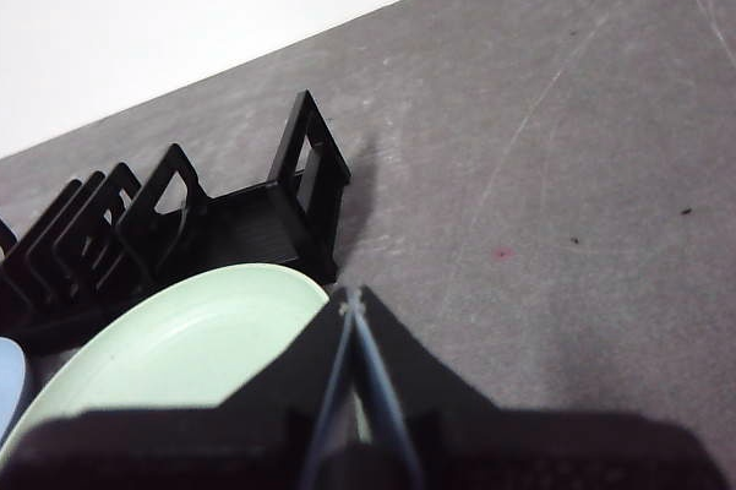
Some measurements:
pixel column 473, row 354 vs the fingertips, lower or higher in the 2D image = lower
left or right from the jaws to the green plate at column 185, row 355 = left
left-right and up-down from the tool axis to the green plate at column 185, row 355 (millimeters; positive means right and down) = (-94, 125)
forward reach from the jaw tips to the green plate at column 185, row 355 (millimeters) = 142
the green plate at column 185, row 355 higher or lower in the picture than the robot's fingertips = lower
